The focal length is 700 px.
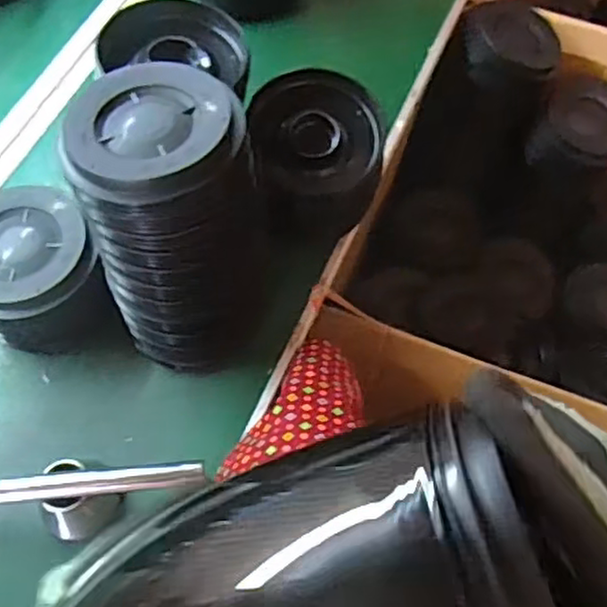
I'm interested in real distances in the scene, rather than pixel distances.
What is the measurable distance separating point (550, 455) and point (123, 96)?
36.9 centimetres

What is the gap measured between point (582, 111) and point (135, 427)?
25.27 inches

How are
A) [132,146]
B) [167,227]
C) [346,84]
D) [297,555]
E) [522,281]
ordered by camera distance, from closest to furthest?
[297,555] → [132,146] → [167,227] → [346,84] → [522,281]

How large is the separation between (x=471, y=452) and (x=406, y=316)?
0.710m

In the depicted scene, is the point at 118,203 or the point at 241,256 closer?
the point at 118,203

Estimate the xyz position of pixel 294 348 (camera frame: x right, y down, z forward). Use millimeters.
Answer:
(-8, 40, 623)

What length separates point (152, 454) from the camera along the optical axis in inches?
23.32

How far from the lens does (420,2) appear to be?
2.981 feet

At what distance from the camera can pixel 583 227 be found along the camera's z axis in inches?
39.73

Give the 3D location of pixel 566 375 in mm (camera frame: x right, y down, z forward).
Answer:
(331, 91, 885)

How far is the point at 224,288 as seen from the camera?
60.6 centimetres

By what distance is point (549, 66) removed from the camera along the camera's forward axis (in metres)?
0.816

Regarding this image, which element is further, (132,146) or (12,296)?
(12,296)

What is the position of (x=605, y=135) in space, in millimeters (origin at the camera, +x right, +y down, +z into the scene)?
(367, -205, 850)

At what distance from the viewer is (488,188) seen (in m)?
0.947

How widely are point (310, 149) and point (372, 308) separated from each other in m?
0.369

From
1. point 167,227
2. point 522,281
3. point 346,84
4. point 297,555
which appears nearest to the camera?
point 297,555

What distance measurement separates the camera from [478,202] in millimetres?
949

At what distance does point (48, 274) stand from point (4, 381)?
11.7 centimetres

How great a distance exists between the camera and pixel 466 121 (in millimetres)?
912

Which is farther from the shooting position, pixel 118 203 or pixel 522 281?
pixel 522 281

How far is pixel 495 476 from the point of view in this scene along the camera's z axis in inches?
8.79

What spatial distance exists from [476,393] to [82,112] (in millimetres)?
340
